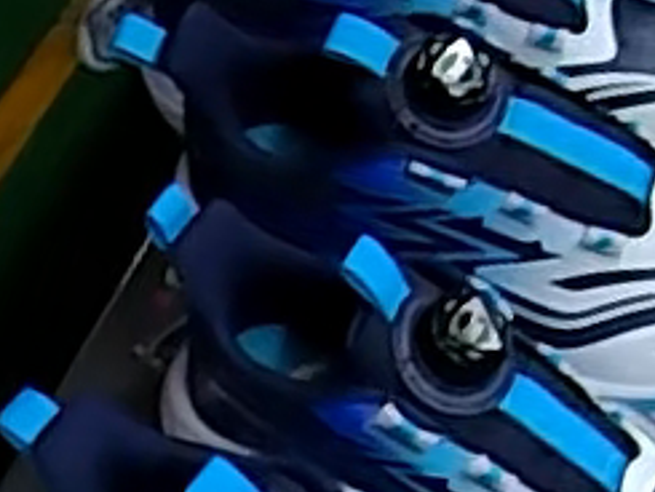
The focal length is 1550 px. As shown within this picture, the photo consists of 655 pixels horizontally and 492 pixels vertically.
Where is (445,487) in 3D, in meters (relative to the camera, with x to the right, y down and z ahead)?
(0.037, 0.077, 0.491)

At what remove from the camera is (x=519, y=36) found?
1.970ft

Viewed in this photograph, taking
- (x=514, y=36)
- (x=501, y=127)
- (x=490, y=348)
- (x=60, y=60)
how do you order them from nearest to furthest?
(x=490, y=348) < (x=501, y=127) < (x=514, y=36) < (x=60, y=60)

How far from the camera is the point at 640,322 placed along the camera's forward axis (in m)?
0.558

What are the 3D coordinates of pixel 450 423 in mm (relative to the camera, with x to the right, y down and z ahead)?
(39, 56, 484)

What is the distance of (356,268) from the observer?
1.588 feet

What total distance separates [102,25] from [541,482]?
0.961 feet

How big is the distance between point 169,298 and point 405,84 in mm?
155

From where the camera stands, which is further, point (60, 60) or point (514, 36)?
point (60, 60)

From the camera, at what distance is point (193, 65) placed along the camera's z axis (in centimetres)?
56.2

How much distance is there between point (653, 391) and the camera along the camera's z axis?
0.565 metres

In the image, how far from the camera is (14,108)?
161.5 centimetres

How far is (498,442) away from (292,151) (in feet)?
0.488

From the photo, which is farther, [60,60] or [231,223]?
[60,60]

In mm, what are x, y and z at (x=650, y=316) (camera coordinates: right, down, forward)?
(117, 26, 557)

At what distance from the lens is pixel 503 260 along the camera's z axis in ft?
1.827

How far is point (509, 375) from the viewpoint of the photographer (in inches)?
19.19

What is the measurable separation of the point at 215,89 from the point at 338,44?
52mm

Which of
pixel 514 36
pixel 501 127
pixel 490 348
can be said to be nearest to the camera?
pixel 490 348

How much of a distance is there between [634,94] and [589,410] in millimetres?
158

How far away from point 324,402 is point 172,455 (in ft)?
0.172

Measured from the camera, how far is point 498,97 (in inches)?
21.42

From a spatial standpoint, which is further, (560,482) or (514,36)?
(514,36)
